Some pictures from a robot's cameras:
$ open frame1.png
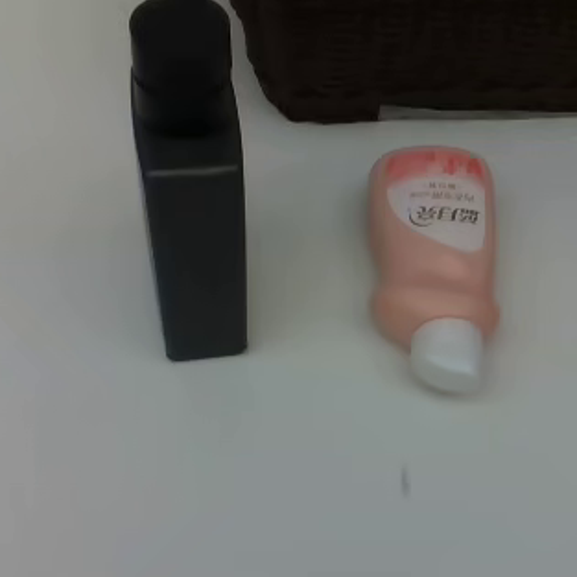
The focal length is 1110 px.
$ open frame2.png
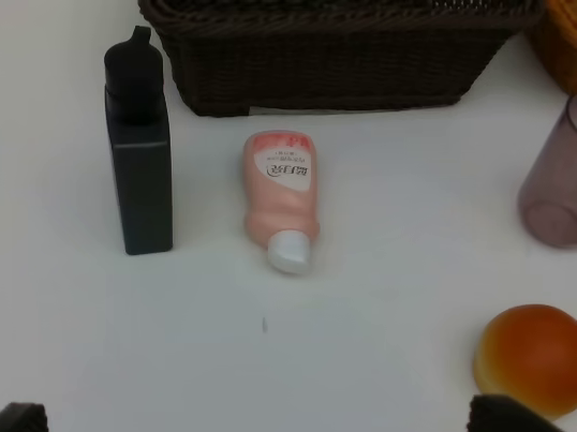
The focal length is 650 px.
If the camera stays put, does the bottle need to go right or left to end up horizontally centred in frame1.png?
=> left
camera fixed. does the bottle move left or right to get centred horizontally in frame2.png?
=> right
